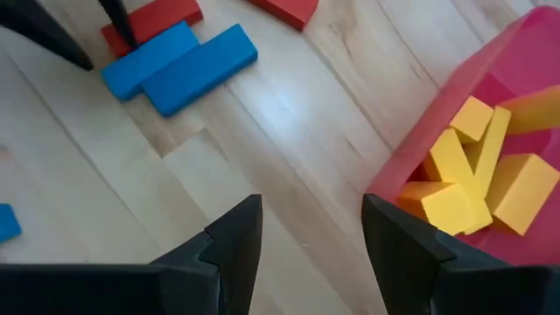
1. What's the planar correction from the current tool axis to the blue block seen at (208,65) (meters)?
Left: 0.070 meters; up: 0.046 meters
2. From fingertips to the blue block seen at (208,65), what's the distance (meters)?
0.160 meters
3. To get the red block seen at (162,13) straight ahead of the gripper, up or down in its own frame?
Up
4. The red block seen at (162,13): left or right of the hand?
Left
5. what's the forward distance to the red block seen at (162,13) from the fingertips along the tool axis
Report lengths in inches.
5.9 inches
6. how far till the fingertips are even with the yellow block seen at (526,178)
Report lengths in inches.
4.1 inches
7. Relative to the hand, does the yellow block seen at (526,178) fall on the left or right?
Right
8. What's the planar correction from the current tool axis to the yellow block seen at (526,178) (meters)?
Right: 0.177 meters; down: 0.036 meters
